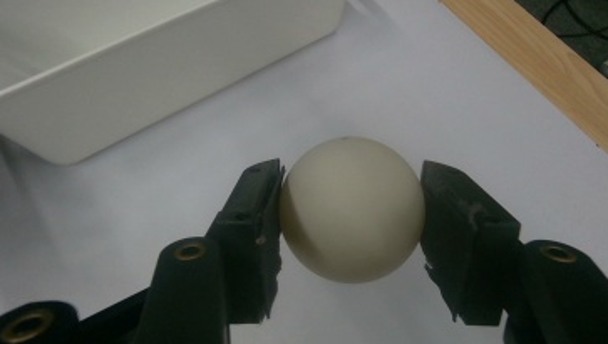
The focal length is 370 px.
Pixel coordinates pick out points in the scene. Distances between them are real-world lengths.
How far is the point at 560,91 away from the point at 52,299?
458 mm

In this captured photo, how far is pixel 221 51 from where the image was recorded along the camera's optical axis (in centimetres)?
26.2

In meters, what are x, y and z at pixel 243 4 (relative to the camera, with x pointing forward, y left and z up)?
(0.237, 0.039, 0.109)

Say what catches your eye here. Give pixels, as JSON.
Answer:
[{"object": "ball", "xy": [352, 208]}]

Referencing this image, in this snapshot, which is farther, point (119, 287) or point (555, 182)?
point (555, 182)

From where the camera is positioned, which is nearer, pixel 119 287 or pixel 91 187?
pixel 119 287

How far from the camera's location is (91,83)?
0.708ft

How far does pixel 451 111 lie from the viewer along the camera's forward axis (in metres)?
0.313

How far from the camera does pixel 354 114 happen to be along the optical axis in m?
0.306

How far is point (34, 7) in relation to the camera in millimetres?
254

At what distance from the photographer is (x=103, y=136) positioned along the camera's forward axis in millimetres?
263

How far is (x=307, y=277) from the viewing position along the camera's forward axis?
0.253 metres

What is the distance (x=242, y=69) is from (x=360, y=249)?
23.9 cm

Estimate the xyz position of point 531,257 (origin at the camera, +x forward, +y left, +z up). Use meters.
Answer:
(0.066, -0.042, -0.016)

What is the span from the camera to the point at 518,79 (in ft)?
1.084

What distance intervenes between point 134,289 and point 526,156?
1.042 ft

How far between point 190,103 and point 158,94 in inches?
1.32

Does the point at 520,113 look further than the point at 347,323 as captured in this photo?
Yes
